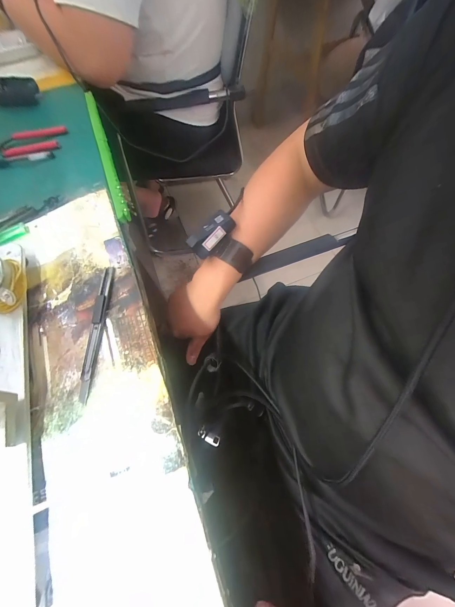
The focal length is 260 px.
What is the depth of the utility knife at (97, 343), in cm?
26.8
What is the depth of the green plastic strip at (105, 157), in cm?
40.2
